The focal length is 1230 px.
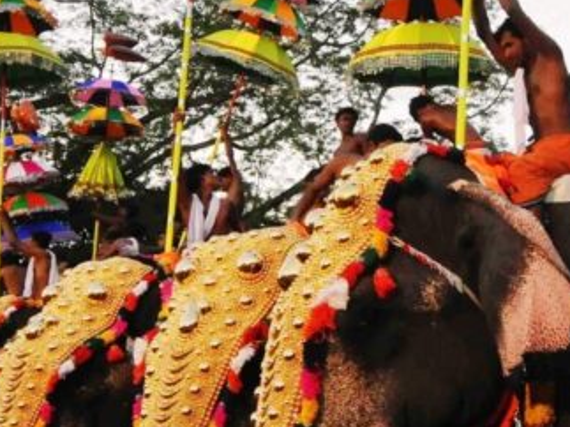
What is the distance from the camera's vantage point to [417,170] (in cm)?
482

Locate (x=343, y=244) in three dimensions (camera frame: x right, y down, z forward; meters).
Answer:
(0.22, 0.11, 4.53)

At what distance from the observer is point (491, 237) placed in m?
4.34

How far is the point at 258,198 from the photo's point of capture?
23.8 metres

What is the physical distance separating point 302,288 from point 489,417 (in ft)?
2.70

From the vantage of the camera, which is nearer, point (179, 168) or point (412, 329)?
point (412, 329)

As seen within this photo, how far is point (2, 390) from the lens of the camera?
6.61 metres

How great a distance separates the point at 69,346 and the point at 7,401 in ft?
1.31

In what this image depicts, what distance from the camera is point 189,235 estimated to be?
9.22m

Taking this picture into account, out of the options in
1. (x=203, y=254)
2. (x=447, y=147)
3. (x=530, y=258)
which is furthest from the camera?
(x=203, y=254)

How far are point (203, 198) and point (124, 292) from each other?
2495 millimetres

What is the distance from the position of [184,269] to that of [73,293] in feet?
3.74

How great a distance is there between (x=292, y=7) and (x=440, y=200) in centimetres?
574

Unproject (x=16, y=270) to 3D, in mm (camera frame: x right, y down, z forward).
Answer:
(-2609, 574, 12748)

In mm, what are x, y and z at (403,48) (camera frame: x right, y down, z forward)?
(840, -1169, 8708)

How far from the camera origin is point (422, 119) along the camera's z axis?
6.97 m

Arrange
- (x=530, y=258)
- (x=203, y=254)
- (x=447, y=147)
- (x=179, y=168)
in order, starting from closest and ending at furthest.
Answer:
(x=530, y=258)
(x=447, y=147)
(x=203, y=254)
(x=179, y=168)

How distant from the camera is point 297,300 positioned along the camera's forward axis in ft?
14.7

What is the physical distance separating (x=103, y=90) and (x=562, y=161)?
879 centimetres

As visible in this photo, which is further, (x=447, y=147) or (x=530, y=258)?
(x=447, y=147)

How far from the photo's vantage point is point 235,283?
5.66 metres

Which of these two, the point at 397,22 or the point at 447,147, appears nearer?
the point at 447,147

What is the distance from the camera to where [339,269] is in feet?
14.4
